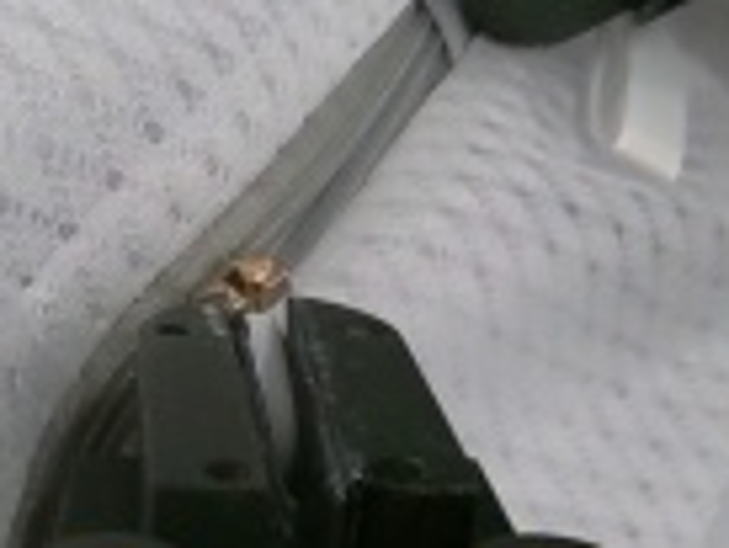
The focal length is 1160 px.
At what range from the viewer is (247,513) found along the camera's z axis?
0.077 metres

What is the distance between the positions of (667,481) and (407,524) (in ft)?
0.337

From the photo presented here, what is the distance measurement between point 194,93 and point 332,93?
22 mm

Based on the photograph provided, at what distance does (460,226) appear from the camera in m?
0.154

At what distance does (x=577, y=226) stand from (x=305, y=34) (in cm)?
4.7

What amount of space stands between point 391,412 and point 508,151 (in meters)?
0.083

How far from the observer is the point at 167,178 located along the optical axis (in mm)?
129

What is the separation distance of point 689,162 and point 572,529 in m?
0.062

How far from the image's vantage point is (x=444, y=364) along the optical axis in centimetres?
14.2

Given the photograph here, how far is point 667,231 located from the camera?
0.180 m

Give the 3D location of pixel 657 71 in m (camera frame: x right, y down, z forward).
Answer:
(0.042, -0.029, 0.185)

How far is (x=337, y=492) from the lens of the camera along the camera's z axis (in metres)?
0.079

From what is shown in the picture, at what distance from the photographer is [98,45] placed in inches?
5.05

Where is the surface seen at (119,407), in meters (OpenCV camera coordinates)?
(-0.023, 0.012, 0.105)

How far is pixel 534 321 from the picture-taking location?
0.161 metres

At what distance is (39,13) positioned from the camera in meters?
0.124

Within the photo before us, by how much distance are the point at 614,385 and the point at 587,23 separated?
0.049m

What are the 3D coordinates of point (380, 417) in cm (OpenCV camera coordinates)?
(0.1, 1.1, 8.8)
